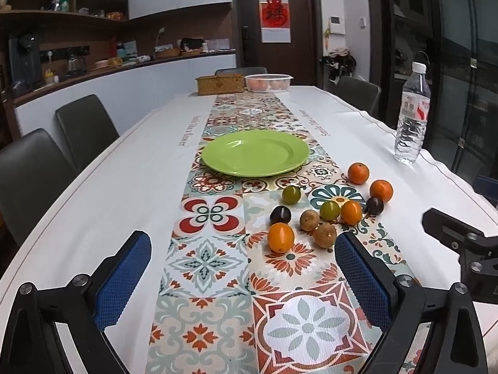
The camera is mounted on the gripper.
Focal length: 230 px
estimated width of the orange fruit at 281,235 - 0.030 m
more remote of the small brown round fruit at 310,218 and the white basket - the white basket
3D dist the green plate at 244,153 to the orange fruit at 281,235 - 0.262 m
